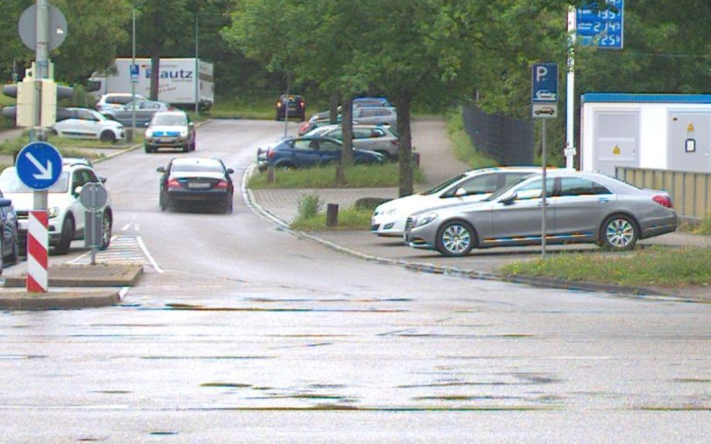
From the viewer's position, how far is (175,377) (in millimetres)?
23064

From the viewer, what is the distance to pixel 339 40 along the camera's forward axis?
222 feet

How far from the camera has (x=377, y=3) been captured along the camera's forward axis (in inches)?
2683

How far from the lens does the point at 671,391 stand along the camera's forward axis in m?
22.2

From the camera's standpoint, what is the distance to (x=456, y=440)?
17.8m

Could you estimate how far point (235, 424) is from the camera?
62.5 ft

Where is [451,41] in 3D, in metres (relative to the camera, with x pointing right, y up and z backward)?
(2.13, 3.97, -66.67)

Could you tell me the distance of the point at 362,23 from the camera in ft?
236

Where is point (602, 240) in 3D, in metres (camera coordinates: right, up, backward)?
(3.90, -0.30, -47.51)

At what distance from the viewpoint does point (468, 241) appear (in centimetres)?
5535

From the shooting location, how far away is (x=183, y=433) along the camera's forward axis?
18525 mm
